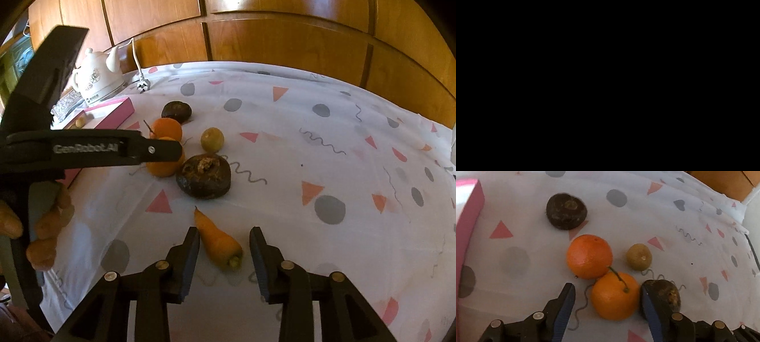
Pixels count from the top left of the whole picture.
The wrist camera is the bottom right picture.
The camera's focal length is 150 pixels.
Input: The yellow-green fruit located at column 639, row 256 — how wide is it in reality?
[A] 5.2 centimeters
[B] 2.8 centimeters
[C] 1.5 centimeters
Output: B
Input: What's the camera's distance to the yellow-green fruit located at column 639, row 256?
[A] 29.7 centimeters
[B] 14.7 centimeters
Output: B
